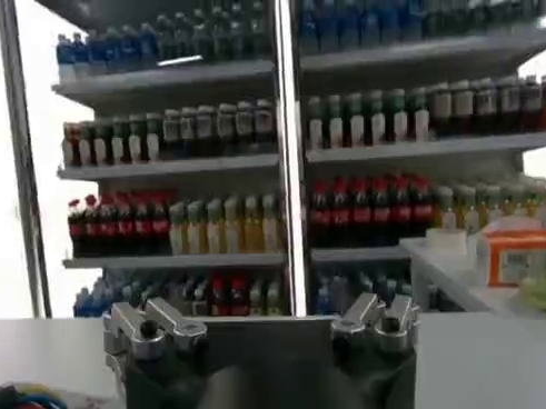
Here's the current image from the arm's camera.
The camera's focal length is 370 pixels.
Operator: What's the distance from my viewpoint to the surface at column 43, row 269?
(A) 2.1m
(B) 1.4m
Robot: (A) 2.1m
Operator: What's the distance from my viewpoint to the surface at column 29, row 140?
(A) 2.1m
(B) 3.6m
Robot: (A) 2.1m
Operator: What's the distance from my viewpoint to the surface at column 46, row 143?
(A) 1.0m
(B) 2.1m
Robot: (B) 2.1m
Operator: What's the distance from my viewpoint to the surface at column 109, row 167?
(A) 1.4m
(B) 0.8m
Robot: (A) 1.4m
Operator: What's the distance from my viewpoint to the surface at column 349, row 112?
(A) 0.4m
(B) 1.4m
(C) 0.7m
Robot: (B) 1.4m
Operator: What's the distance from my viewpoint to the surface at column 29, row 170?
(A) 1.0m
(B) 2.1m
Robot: (B) 2.1m
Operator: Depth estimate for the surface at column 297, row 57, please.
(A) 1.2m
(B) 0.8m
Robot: (A) 1.2m
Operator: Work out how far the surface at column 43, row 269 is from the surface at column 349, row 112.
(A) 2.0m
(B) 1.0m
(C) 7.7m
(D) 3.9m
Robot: (A) 2.0m
